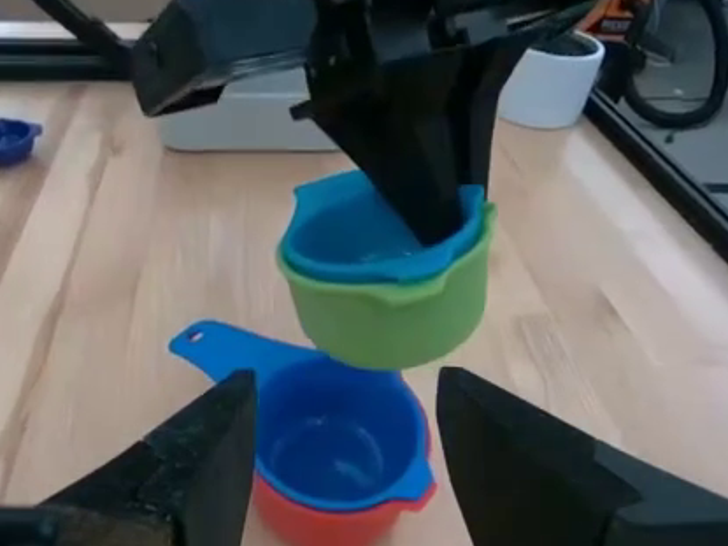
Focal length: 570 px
Q: What's the horizontal offset of the blue bowl at 348,244 from the tool tip in this view, in centimetres?
A: right by 1.1 cm
Q: Is the gripper going to be short of the blue bowl at 348,244 even after moving 30 cm in the direction it points?
A: no
